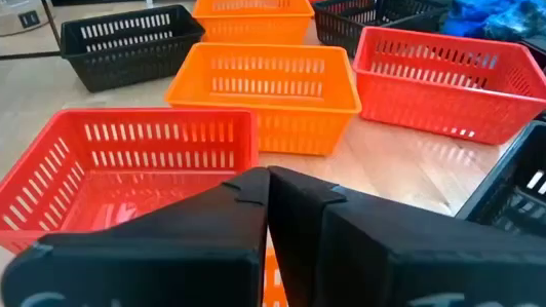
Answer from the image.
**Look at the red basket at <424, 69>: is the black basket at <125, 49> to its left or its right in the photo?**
Left.

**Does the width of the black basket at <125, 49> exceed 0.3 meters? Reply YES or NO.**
NO.

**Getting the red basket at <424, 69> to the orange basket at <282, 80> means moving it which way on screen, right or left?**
Left.

